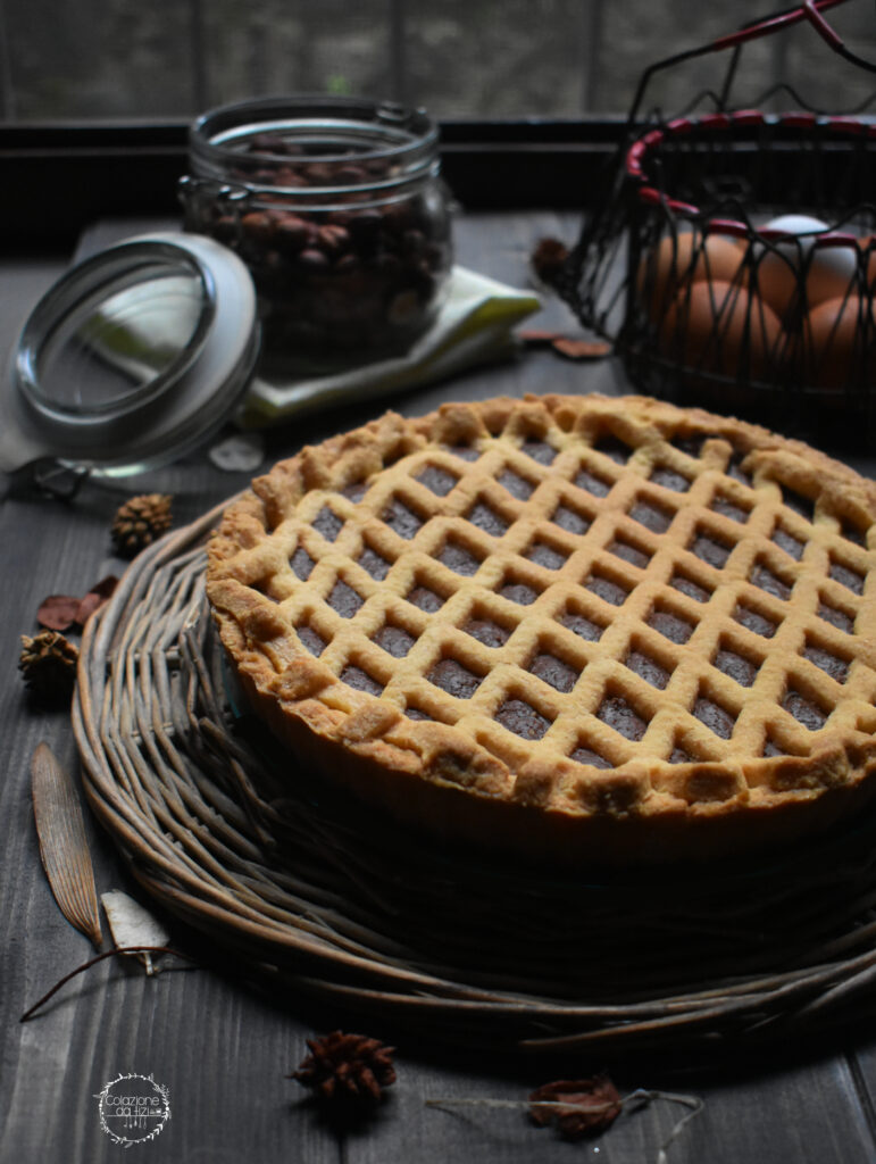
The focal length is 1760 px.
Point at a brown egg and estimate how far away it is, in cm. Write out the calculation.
Location: (722, 331)
Endpoints: (666, 318), (779, 343)
Span in pixels = √((779 − 666)² + (343 − 318)²) = 116 px
Actual span ≈ 5.0 cm
Distance from the camera = focal length × actual span / span in pixels = 1760 × 5.0 / 116 = 75.9 cm
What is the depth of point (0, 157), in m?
0.951
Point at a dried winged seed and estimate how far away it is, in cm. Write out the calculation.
Location: (63, 844)
Endpoints: (40, 743), (98, 949)
Span in pixels = √((98 − 40)² + (949 − 743)²) = 214 px
Actual span ≈ 7.1 cm
Distance from the camera = focal length × actual span / span in pixels = 1760 × 7.1 / 214 = 58.4 cm
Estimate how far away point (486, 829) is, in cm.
54.8
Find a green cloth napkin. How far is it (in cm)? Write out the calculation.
Location: (422, 365)
Endpoints: (238, 423), (537, 299)
Span in pixels = √((537 − 238)² + (423 − 299)²) = 324 px
Actual span ≈ 15.3 cm
Distance from the camera = focal length × actual span / span in pixels = 1760 × 15.3 / 324 = 83.1 cm
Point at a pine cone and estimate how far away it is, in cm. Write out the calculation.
Location: (347, 1067)
Endpoints: (293, 1071), (393, 1069)
Span in pixels = √((393 − 293)² + (1071 − 1069)²) = 100 px
Actual span ≈ 3.0 cm
Distance from the camera = focal length × actual span / span in pixels = 1760 × 3.0 / 100 = 52.8 cm
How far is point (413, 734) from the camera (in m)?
0.548
